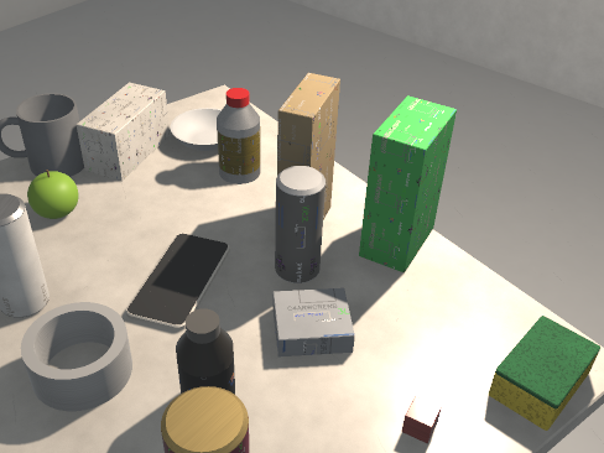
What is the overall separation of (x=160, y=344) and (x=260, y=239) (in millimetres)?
201

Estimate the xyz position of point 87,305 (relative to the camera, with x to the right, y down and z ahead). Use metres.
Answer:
(-0.218, 0.080, 0.719)

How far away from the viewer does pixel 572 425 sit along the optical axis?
699 millimetres

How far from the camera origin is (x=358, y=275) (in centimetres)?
83.8

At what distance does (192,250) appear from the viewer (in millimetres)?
849

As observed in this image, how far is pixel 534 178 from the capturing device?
7.958ft

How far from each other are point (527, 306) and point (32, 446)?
1.771ft

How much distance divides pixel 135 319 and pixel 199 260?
0.110 metres

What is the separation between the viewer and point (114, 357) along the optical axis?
2.191 ft

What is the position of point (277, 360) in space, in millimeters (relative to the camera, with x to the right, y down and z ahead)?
(-25, 139, 733)

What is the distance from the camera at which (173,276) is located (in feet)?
2.668

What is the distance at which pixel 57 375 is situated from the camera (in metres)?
0.648

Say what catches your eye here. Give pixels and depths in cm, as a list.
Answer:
- bottle (204,353): 62.1 cm
- box (124,130): 93.8 cm
- can (211,451): 50.9 cm
- phone (178,281): 80.7 cm

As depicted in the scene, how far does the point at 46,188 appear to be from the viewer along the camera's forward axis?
86.3 centimetres
